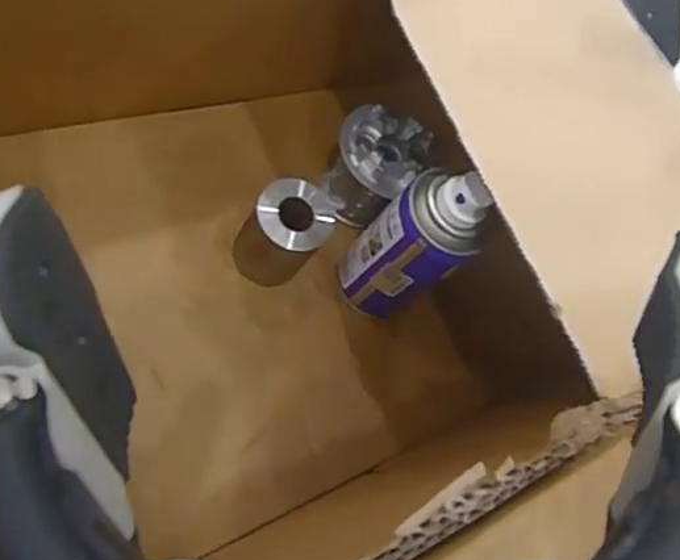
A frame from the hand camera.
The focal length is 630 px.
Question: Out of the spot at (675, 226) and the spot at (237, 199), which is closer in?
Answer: the spot at (675, 226)

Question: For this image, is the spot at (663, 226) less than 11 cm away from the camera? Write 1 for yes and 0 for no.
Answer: 0

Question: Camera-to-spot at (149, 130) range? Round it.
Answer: around 34 cm

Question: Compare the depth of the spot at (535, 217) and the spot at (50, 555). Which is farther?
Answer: the spot at (535, 217)

